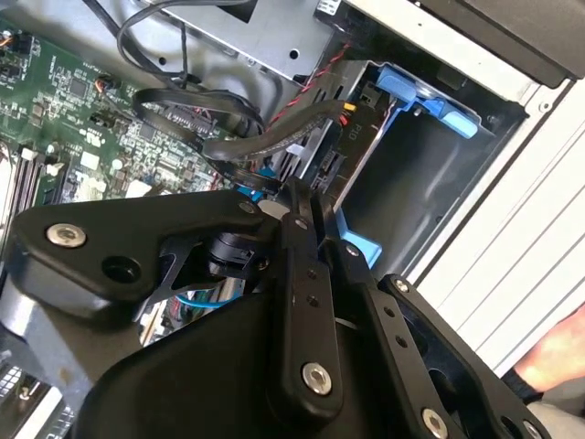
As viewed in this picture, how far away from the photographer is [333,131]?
16.9cm

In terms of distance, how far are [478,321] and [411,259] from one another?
279 mm

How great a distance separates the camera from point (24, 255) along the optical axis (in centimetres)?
6.5

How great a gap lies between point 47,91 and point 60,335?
0.293 m

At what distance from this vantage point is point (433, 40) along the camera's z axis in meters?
0.133

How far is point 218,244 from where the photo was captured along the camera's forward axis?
0.355 feet

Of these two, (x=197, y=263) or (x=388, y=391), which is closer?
(x=388, y=391)

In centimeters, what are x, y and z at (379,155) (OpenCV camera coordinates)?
(7.0, -5.0, 28.6)

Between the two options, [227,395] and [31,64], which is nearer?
[227,395]

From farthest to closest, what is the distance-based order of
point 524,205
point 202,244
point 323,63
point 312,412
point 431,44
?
point 524,205
point 323,63
point 431,44
point 202,244
point 312,412

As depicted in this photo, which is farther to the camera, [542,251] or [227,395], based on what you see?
[542,251]

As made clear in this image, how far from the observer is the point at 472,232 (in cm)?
35.5

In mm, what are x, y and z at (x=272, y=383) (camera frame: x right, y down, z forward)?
(-3, 30, 66)

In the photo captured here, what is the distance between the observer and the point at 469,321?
401 millimetres

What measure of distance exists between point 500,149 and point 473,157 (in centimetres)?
1.7

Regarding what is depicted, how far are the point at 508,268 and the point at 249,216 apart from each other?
35.5 cm

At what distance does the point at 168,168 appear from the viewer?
12.11 inches

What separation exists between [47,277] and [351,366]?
65 millimetres

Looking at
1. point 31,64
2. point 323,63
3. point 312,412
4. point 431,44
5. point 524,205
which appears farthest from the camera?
point 524,205

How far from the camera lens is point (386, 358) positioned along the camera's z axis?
7.9cm

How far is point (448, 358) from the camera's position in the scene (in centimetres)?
9.6

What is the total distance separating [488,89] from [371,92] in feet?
0.151

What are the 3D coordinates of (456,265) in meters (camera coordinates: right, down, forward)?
(0.170, 0.049, 0.371)
